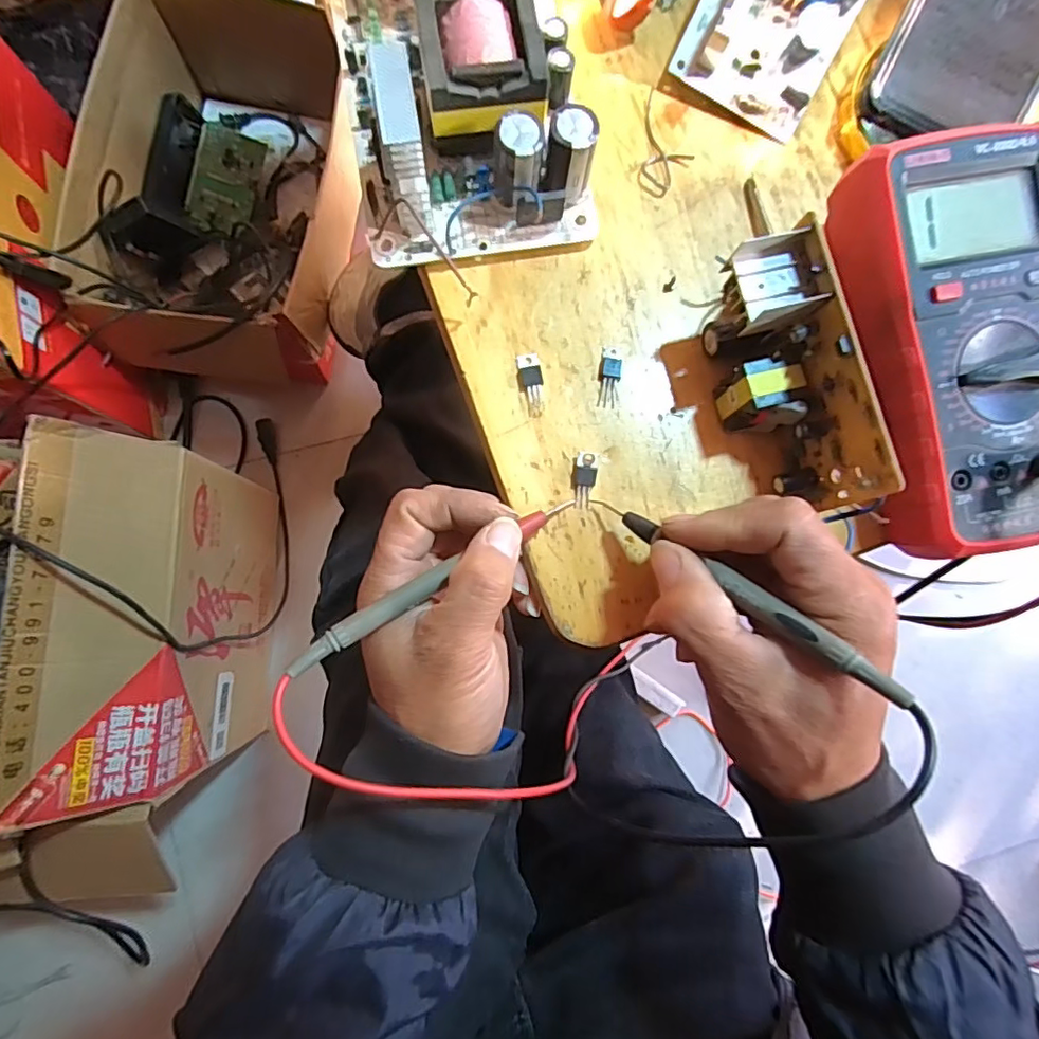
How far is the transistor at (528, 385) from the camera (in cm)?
29.1
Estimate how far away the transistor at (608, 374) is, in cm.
29.3
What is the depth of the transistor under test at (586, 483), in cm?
28.7
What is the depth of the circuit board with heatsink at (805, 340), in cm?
26.3
